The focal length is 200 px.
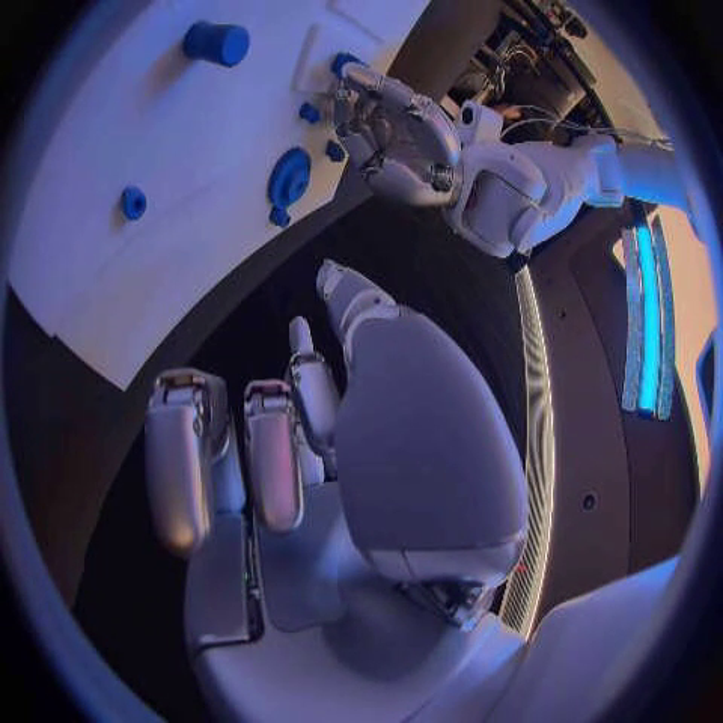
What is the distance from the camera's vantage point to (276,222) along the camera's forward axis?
218mm

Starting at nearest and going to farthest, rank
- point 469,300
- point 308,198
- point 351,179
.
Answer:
1. point 308,198
2. point 351,179
3. point 469,300

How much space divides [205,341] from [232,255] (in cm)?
12.4

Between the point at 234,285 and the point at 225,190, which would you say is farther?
the point at 234,285

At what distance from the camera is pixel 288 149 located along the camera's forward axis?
0.529ft

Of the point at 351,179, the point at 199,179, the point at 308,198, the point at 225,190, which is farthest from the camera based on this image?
the point at 351,179

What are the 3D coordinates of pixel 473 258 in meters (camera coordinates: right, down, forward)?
(0.944, -0.667, 1.397)

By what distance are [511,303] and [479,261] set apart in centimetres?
43.2

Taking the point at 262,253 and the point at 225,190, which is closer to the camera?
the point at 225,190

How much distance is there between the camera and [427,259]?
1092 mm

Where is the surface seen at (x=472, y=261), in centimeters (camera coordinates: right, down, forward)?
(90.3, -62.8, 136.2)

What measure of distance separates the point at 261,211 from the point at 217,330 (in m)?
0.159

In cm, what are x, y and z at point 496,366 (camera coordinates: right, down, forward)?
(84.0, 2.5, 105.0)

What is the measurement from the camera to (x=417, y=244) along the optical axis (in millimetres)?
1088

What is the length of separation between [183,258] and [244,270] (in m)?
0.132

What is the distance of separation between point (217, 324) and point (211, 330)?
12 mm

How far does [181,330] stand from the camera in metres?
0.188

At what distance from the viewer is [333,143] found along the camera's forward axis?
207 mm

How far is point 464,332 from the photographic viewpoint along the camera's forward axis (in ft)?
3.323

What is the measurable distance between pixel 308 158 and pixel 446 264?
1214mm

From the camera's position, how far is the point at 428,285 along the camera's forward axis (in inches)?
39.87

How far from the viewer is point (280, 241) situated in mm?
297

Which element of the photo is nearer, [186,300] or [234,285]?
[186,300]
